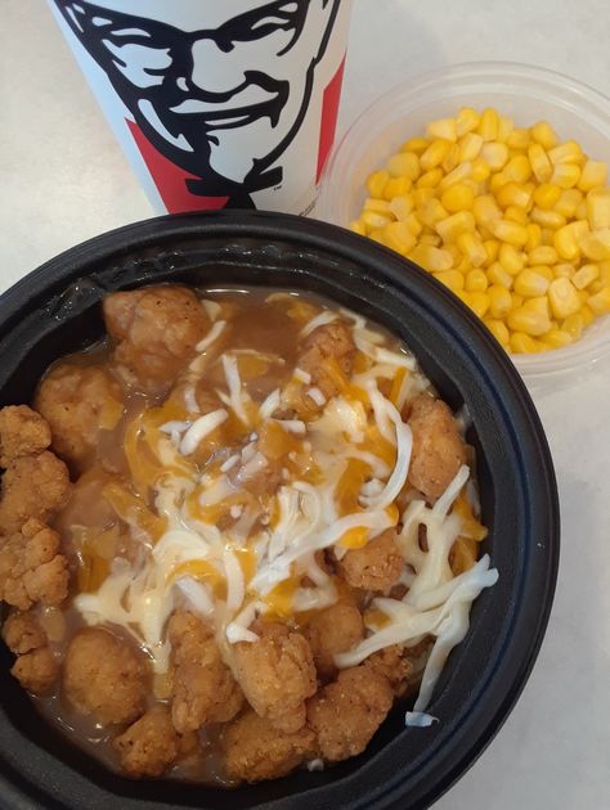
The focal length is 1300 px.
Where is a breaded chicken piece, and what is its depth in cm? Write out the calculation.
Pixel: (200, 676)
Edges: (184, 611), (209, 721)
Apparent size = √((209 - 184)² + (721 - 611)²) = 113 px
True size ≈ 2.7 cm
Depth = focal length × true size / apparent size = 1300 × 2.7 / 113 = 31.1 cm
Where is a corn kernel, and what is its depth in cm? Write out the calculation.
Pixel: (528, 322)
Edges: (508, 316), (550, 327)
Apparent size = √((550 - 508)² + (327 - 316)²) = 43 px
True size ≈ 1.3 cm
Depth = focal length × true size / apparent size = 1300 × 1.3 / 43 = 39.3 cm
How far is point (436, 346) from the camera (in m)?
0.33
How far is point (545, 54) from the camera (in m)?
0.44
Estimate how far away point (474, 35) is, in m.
0.44
